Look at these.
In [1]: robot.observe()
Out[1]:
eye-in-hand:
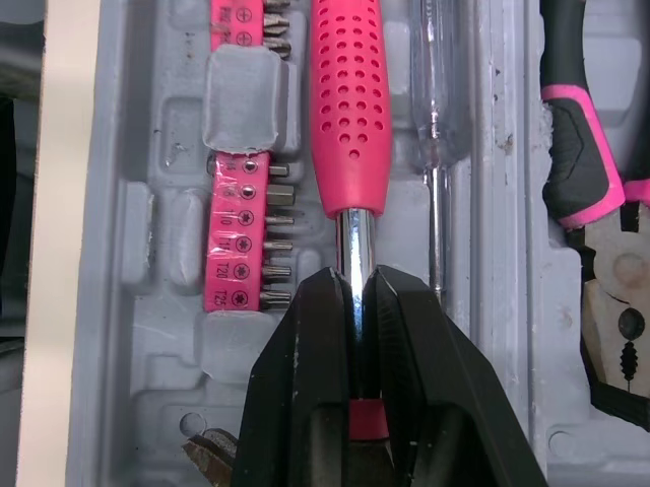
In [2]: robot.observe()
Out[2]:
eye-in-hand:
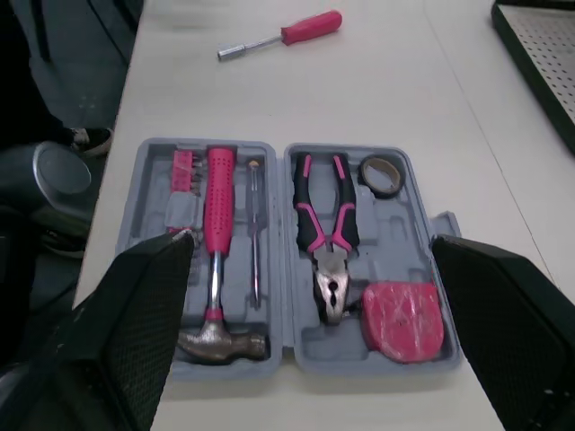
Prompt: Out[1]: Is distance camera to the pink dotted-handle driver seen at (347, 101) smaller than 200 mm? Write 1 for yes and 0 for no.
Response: 1

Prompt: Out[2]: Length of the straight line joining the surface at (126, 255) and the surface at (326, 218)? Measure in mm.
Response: about 234 mm

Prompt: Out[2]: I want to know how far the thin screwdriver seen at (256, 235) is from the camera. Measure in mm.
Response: about 271 mm

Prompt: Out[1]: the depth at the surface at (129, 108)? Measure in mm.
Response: about 116 mm

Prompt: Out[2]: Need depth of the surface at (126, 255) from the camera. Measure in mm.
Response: about 74 mm

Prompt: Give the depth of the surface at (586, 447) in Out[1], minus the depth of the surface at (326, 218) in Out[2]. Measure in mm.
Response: -174 mm

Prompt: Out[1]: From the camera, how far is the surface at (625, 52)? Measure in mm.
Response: about 129 mm

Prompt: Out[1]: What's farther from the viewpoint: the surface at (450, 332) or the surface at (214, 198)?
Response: the surface at (214, 198)

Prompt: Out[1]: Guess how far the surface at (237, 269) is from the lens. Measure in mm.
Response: about 111 mm

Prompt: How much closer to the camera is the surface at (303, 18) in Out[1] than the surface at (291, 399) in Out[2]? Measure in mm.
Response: 106 mm

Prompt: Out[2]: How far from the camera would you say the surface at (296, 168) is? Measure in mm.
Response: about 309 mm

